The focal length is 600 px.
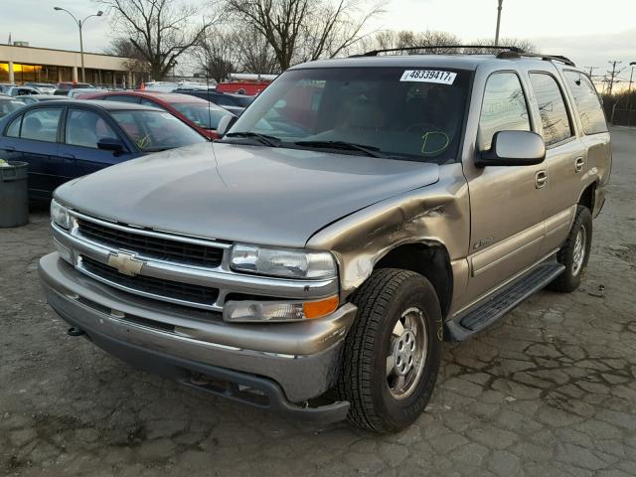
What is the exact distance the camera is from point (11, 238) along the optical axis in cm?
691

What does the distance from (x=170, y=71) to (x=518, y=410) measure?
54.6 metres

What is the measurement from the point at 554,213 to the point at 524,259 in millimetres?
568

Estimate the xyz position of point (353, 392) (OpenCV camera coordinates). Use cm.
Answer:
(15, 67, 263)

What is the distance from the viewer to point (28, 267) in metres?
5.71

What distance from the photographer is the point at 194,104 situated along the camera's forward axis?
1081cm

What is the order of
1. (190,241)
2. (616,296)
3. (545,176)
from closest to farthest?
1. (190,241)
2. (545,176)
3. (616,296)

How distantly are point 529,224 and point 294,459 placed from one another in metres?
2.24

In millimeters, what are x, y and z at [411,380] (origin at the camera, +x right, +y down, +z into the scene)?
(483, 728, 3082)

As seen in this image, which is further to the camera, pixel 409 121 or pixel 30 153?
pixel 30 153

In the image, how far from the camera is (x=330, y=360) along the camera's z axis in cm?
247

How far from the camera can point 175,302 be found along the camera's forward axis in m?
2.55

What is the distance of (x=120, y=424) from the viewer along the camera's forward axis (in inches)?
123

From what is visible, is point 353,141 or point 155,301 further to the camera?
point 353,141

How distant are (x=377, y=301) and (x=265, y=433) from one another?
3.28ft

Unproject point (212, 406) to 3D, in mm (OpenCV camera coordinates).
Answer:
(-586, 932, 3318)

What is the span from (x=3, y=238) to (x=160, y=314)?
5178 millimetres

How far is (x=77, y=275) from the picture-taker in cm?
302

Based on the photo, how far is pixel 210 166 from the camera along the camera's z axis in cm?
319

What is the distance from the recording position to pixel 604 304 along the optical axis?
203 inches

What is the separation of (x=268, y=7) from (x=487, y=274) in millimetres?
35231

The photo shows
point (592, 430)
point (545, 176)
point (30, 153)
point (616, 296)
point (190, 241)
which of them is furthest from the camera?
point (30, 153)
